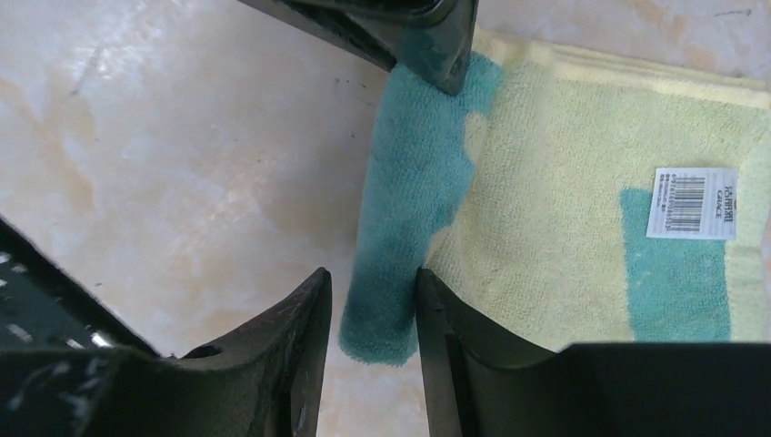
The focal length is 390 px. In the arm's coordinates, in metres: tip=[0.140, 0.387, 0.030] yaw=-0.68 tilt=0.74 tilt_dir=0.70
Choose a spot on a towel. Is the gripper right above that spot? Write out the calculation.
Towel: at (512, 167)
Where the gripper would land: (375, 275)
Error right in the image ≈ 0.060 m
Error up in the image ≈ 0.041 m
Image right, in the arm's axes = (cos(yaw), sin(yaw)) = (cos(-0.68), sin(-0.68)) = (0.778, -0.629)
Image up, in the arm's axes = (-sin(yaw), cos(yaw)) = (0.629, 0.778)
Move = error right * image right + error up * image up = 0.060 * (0.778, -0.629) + 0.041 * (0.629, 0.778) = (0.072, -0.006) m
New position = tip + move = (0.140, 0.387) + (0.072, -0.006) = (0.212, 0.381) m
Length of the move = sqrt(0.072^2 + (-0.006)^2) = 0.072 m
Lined up (within 0.02 m)? 0.072 >= 0.02, so no
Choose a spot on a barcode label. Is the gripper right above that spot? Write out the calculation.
Barcode label: at (695, 191)
Where the gripper would land: (375, 275)
Error right in the image ≈ 0.150 m
Error up in the image ≈ 0.030 m
Image right, in the arm's axes = (cos(yaw), sin(yaw)) = (cos(-0.68), sin(-0.68)) = (0.778, -0.629)
Image up, in the arm's axes = (-sin(yaw), cos(yaw)) = (0.629, 0.778)
Move = error right * image right + error up * image up = 0.150 * (0.778, -0.629) + 0.030 * (0.629, 0.778) = (0.136, -0.071) m
New position = tip + move = (0.140, 0.387) + (0.136, -0.071) = (0.276, 0.316) m
Length of the move = sqrt(0.136^2 + (-0.071)^2) = 0.153 m
Lined up (within 0.02 m)? 0.153 >= 0.02, so no
